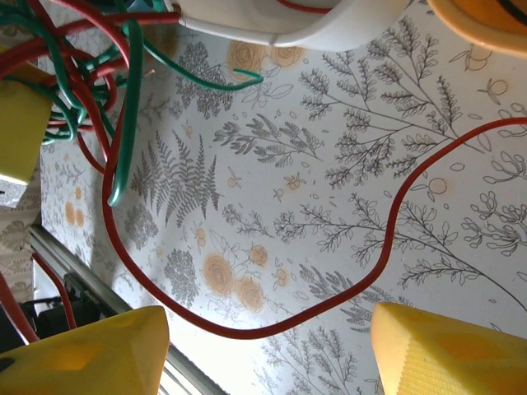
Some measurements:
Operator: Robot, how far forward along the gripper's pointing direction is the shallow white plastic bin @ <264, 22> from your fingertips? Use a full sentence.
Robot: Measured along the approach axis, the fingertips are short of the shallow white plastic bin @ <264, 22> by 19.8 centimeters.
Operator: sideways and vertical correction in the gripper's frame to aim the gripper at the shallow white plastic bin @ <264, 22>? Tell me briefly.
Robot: Move 0.1 centimeters left and 8.9 centimeters up.
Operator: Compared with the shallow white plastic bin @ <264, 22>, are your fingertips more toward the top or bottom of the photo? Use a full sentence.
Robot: The fingertips are closer to the bottom edge than the shallow white plastic bin @ <264, 22>.
